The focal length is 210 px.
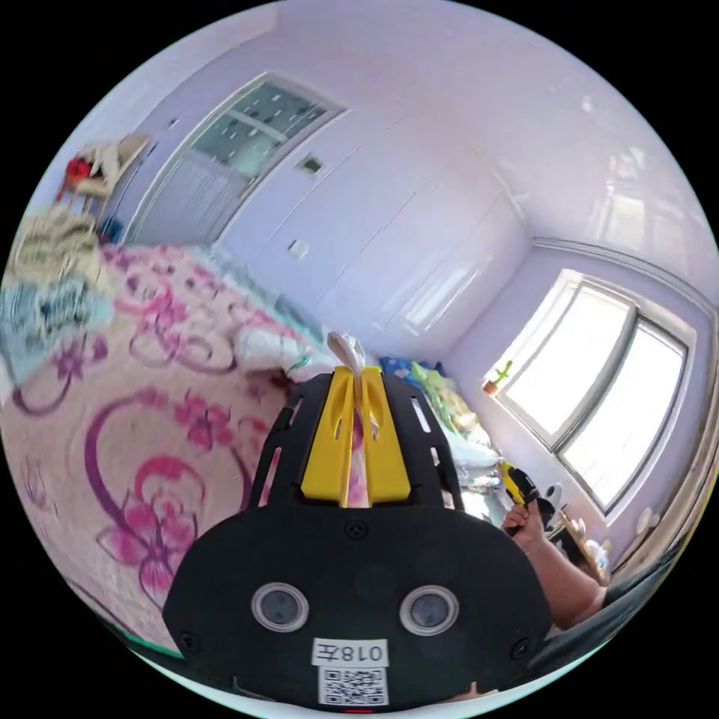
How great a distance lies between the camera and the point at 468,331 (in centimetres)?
192.0

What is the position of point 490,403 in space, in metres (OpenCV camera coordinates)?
(0.995, 0.288, 1.427)

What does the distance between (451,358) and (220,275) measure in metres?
1.933

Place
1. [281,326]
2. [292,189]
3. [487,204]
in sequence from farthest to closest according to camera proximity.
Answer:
[487,204]
[292,189]
[281,326]

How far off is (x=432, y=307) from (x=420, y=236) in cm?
61.0

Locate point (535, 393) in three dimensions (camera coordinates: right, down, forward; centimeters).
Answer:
(128.6, 20.5, 123.6)

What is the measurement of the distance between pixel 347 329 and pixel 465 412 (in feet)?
3.534

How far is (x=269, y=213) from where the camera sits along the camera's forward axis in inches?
44.54

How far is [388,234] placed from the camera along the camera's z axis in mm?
1373

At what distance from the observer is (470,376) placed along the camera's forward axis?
1684mm

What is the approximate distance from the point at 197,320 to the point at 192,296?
0.137 m

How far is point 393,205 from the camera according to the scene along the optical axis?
1274 mm

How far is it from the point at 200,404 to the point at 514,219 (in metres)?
2.649

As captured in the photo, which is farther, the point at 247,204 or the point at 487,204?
the point at 487,204

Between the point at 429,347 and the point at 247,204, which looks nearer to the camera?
the point at 247,204

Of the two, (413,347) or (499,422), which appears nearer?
(499,422)

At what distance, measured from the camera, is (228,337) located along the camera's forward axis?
1.732 ft

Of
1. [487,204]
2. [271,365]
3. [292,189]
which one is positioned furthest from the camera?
[487,204]

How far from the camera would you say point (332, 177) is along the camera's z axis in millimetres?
1103

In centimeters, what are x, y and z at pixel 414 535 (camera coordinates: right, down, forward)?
(1.4, 4.5, 4.4)

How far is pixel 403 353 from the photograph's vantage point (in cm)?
188.3

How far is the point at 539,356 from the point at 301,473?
190.8 cm

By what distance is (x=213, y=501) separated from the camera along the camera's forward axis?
20.4 centimetres
